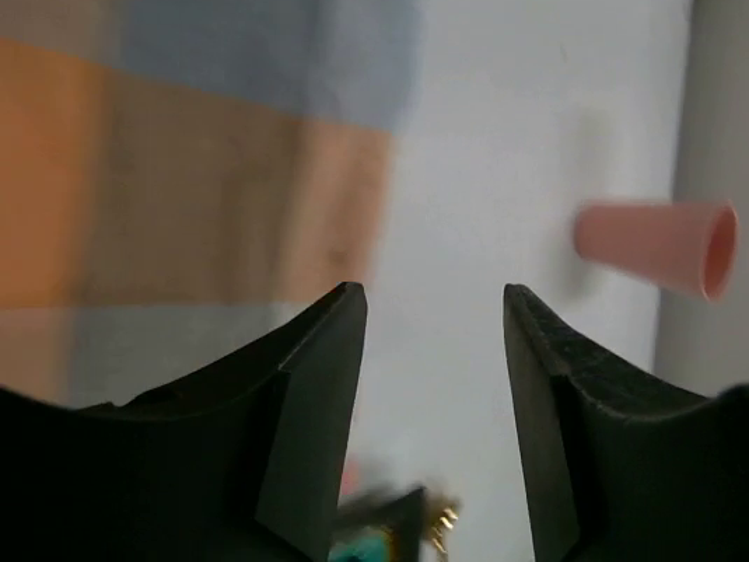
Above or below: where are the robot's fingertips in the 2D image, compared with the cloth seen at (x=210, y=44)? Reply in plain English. The robot's fingertips appear below the cloth seen at (x=210, y=44) in the 2D image.
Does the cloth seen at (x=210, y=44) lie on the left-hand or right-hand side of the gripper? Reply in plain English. From the hand's current position, the cloth is to the left.
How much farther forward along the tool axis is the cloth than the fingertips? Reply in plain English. Looking down the gripper's axis, the fingertips are behind the cloth by 5.4 in.
